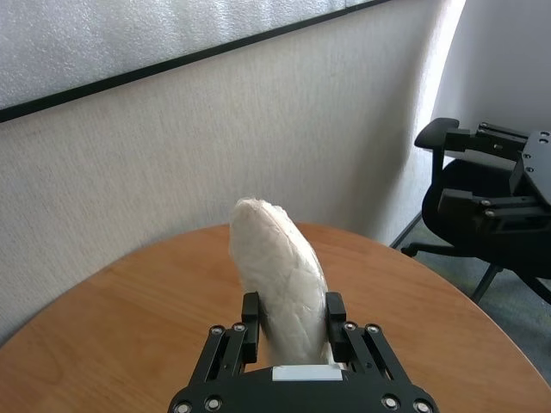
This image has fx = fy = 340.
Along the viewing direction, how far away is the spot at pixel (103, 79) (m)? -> 0.384 metres
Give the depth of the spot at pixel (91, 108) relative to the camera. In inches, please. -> 16.3 inches
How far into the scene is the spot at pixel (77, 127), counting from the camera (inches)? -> 16.1 inches
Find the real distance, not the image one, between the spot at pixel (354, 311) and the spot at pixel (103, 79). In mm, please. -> 394 millimetres
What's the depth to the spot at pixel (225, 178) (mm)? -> 620 millimetres
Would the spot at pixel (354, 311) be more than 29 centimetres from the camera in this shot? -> yes
